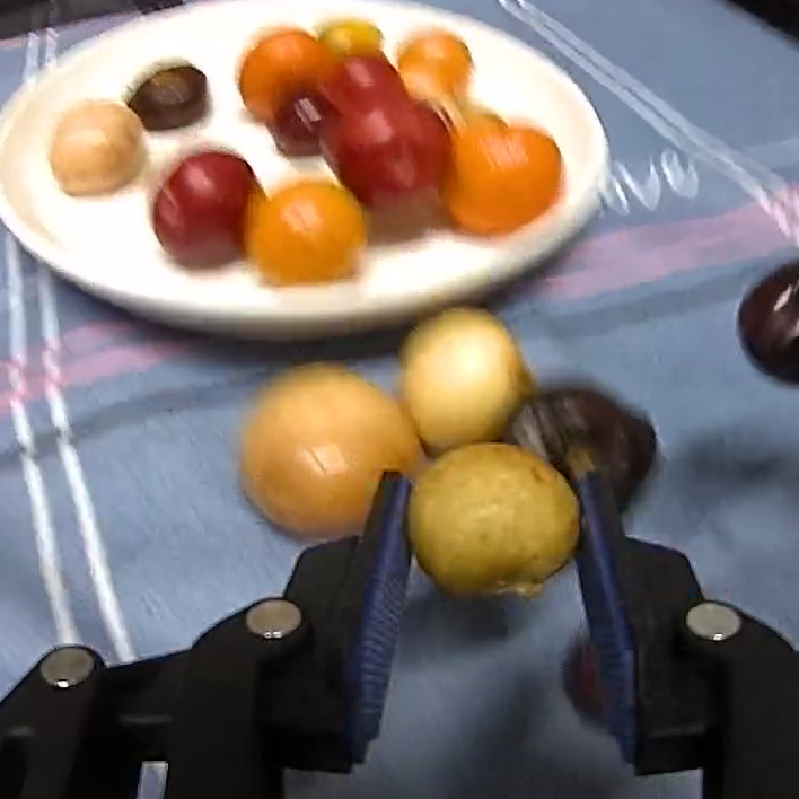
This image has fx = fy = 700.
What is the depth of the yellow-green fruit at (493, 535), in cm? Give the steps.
Real size ≈ 2.5 cm
Edges: (493, 444), (493, 594)
Apparent size = 594 − 444 = 150 px
Distance from the camera = focal length × real size / apparent size = 700 × 2.5 / 150 = 11.7 cm
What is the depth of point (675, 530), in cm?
18.0
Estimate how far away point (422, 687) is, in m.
0.142
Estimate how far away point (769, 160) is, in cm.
33.3
